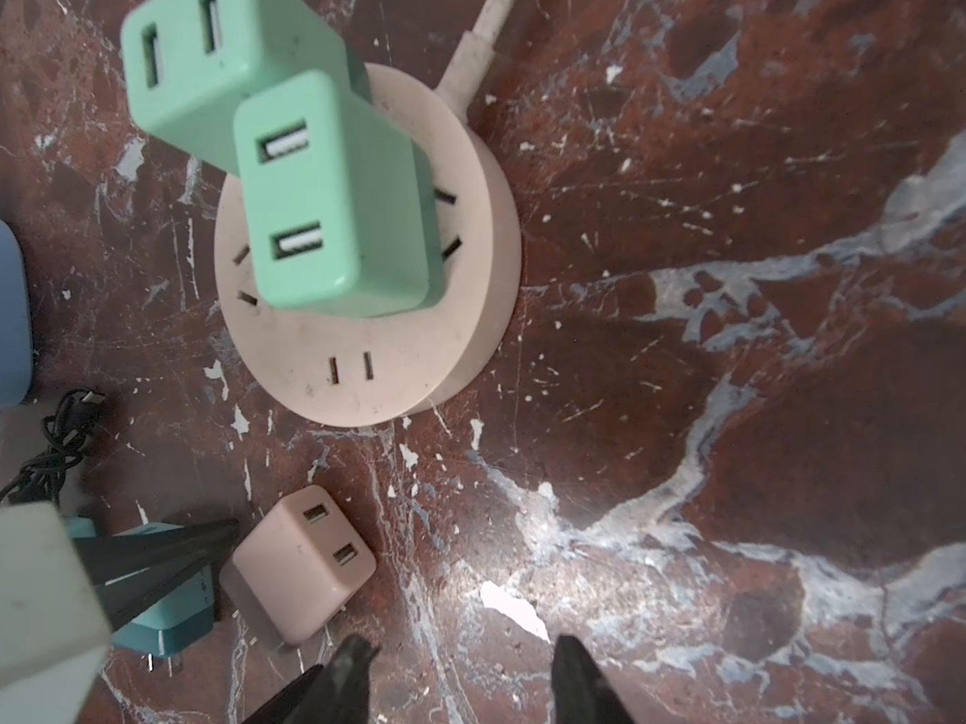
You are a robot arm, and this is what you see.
The round pink power strip lies ahead of the gripper tips, along the gripper axis, by 70 millimetres.
The gripper is lined up with the round pink power strip once it moves 29 millimetres to the left and 26 millimetres up.
For the fingertips to be even with the teal plug located at [223, 34], the arm must advance 55 millimetres.
In the wrist camera image, the vertical offset of the teal plug located at [223, 34] from the gripper's pointing line is 105 millimetres up.
Measured left/right from the fingertips, the teal plug located at [223, 34] sits 45 millimetres to the left.
